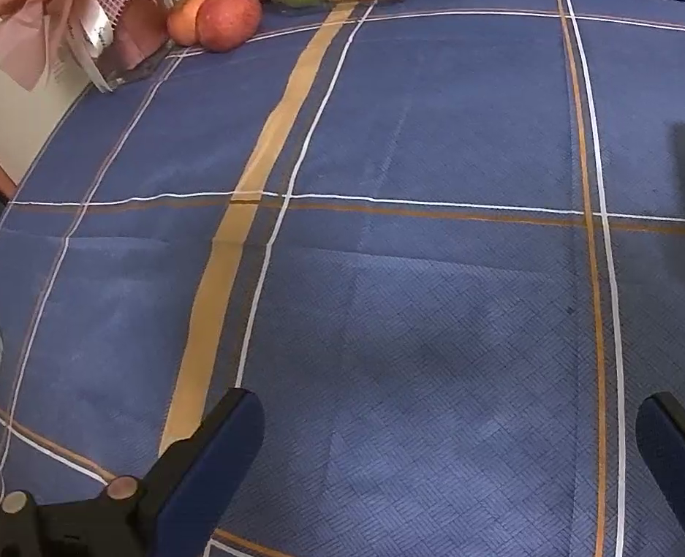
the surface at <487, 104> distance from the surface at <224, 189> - 20.0 cm
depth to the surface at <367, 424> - 21.0 cm
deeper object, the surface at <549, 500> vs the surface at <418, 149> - The surface at <418, 149>
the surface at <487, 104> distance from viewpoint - 28.4 cm
